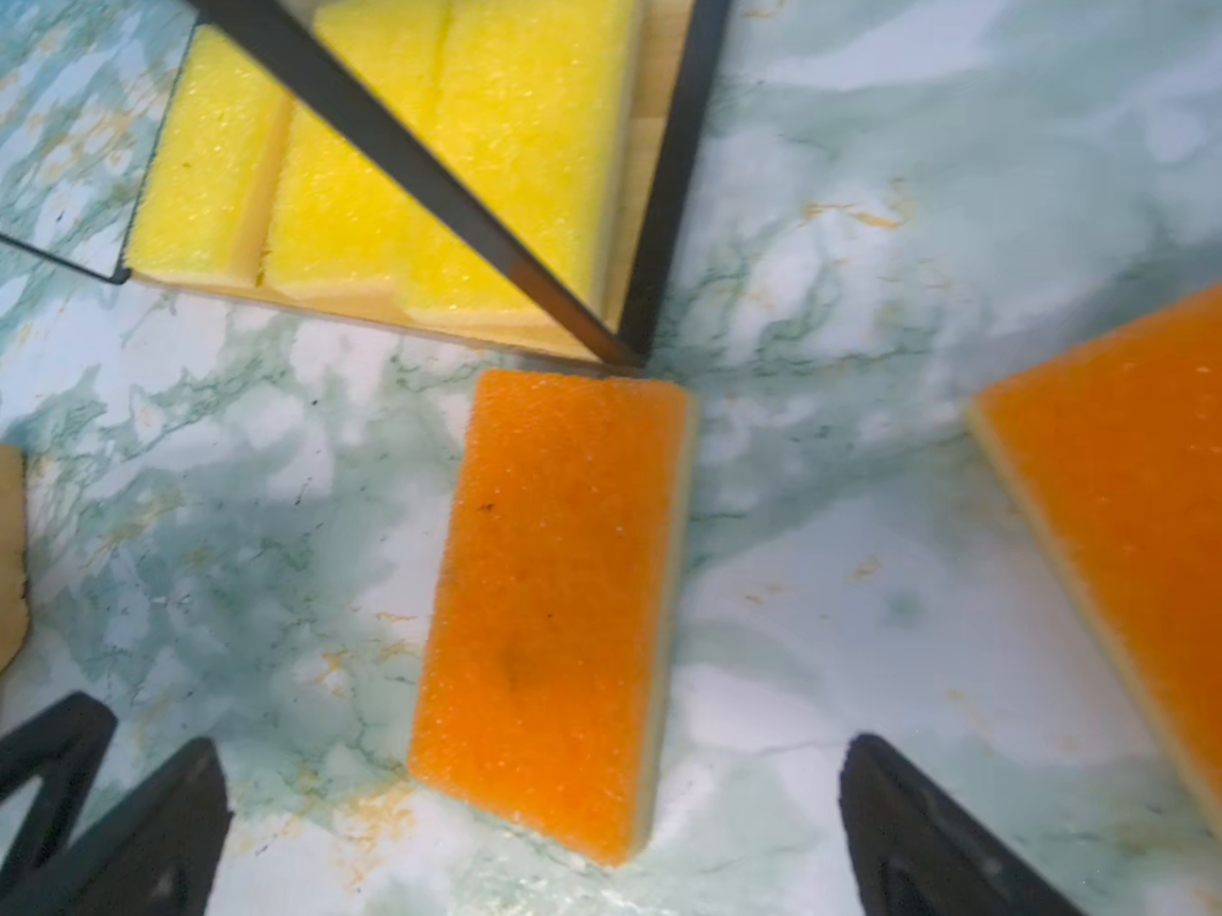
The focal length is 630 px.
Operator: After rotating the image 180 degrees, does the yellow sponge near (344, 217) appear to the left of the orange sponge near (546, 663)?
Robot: no
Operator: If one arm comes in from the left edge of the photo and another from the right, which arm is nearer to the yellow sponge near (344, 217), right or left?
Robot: left
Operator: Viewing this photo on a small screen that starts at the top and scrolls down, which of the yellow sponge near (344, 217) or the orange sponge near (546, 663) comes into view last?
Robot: the orange sponge
